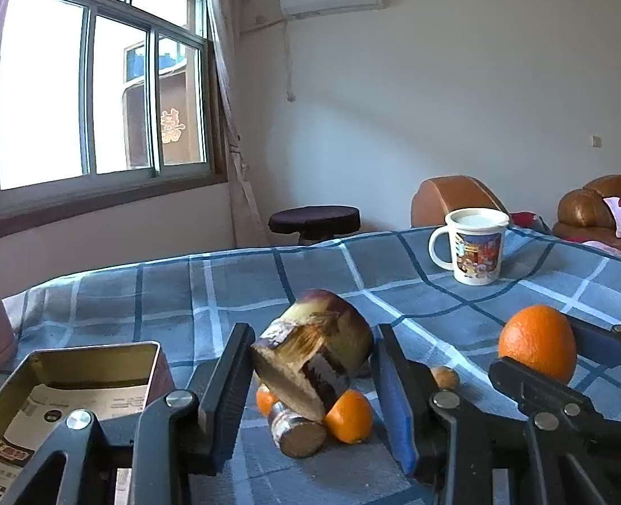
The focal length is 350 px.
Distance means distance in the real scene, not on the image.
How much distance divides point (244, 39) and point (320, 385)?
2.997 m

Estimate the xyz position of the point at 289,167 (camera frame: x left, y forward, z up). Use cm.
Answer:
(16.8, 267.3, 66.4)

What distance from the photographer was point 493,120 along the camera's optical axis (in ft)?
7.177

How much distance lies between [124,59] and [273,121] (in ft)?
4.401

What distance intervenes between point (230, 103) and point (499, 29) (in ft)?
7.028

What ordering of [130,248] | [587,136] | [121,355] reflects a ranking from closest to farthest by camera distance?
[121,355], [130,248], [587,136]

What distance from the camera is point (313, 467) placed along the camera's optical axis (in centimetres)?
19.4

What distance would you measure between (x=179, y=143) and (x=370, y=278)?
2.030 meters

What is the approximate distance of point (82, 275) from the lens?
44.3 centimetres

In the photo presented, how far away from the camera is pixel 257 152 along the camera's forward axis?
2.693m

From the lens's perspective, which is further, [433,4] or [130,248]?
[433,4]

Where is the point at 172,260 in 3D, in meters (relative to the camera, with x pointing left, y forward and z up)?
(0.205, 0.489, -0.013)

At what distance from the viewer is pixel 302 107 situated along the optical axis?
99.06 inches

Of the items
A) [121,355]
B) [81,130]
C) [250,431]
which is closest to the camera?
[250,431]

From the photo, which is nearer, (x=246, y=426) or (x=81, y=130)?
(x=246, y=426)

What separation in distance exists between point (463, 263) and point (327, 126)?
2263mm

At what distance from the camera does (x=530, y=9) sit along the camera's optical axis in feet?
5.975

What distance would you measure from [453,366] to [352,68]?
254.3 cm

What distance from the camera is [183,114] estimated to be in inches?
84.10

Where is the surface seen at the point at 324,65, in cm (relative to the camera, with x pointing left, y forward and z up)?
(-10.5, 237.9, 142.4)

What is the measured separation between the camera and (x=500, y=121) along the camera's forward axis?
7.134ft

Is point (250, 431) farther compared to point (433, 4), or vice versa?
point (433, 4)

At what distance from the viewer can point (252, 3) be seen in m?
2.326
